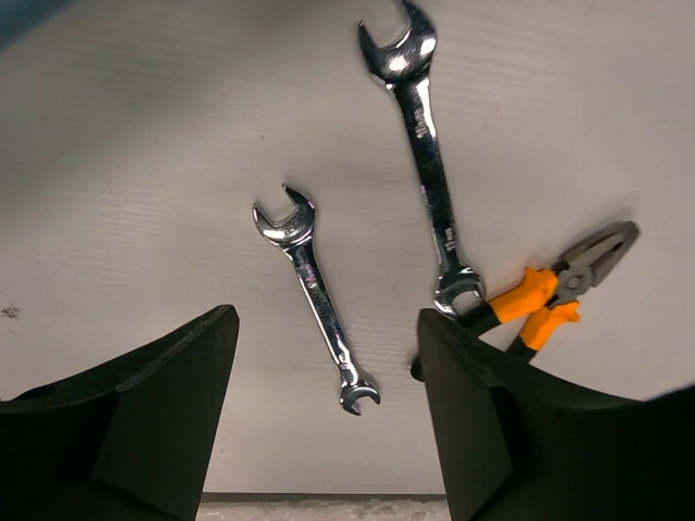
[request] left or right for the wrench at (293, 236)
[reply] left
[request] Teleop check — nudging the hand 90 mm forward, would it still be short of the wrench at (293, 236)? Yes or no?
[reply] no
